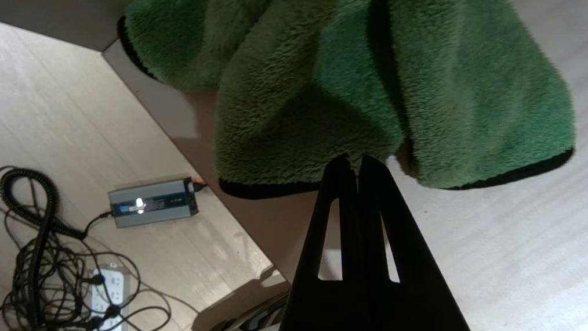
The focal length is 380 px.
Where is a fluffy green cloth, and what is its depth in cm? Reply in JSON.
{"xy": [359, 58], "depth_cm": 14.2}
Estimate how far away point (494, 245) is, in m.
0.197
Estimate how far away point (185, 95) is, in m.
0.191
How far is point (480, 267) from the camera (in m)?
0.199
